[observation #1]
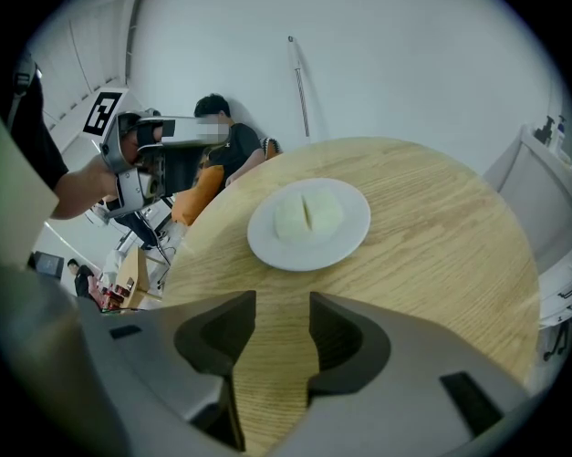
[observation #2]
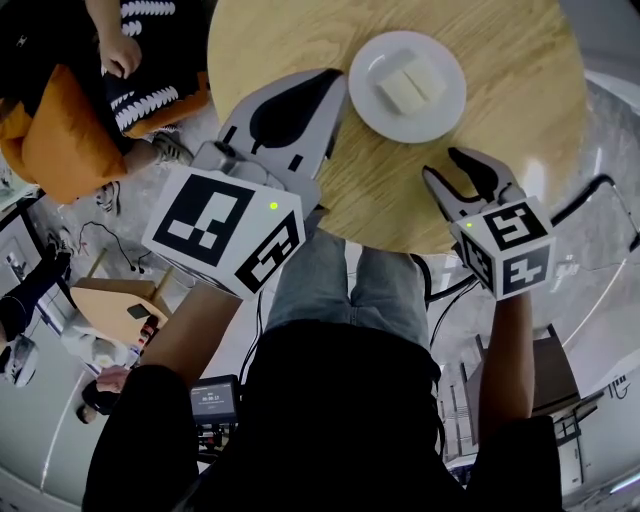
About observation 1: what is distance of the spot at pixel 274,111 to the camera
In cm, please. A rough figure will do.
about 64cm
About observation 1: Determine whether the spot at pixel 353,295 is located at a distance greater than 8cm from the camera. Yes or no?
yes
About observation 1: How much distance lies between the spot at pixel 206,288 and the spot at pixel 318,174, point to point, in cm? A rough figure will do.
about 25cm
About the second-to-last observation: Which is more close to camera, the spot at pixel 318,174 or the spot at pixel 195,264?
the spot at pixel 195,264
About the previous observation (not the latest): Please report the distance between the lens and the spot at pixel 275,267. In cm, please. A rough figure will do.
about 15cm
